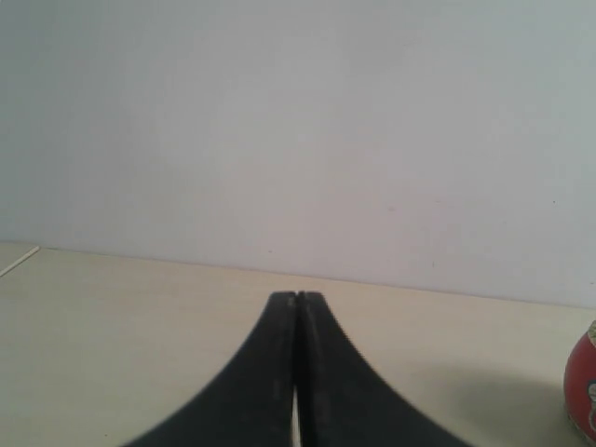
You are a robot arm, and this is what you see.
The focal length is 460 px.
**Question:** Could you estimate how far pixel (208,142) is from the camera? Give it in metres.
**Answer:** 0.637 metres

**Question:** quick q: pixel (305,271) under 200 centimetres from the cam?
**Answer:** Yes

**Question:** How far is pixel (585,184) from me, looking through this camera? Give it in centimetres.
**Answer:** 65.9 centimetres

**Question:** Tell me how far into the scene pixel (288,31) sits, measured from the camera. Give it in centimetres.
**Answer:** 57.7 centimetres

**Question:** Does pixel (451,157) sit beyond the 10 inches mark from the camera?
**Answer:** Yes

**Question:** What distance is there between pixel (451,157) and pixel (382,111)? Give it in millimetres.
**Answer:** 120 millimetres

